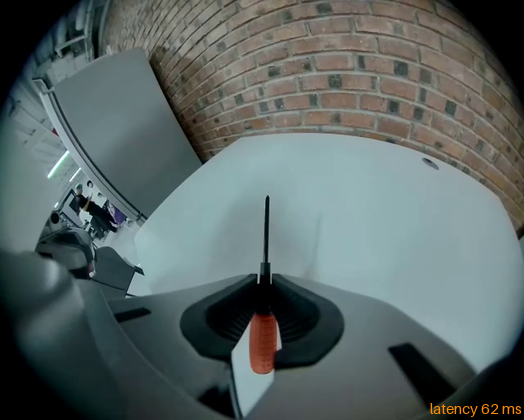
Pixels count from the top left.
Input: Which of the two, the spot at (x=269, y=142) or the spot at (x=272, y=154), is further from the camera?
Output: spot at (x=269, y=142)
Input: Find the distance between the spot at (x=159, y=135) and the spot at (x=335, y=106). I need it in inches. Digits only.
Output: 32.1
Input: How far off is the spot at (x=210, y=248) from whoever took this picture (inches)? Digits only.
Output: 7.6
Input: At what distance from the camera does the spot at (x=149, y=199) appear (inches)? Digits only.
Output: 21.0
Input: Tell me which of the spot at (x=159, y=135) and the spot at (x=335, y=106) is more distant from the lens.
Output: spot at (x=159, y=135)
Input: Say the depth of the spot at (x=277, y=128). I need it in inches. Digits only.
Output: 17.3
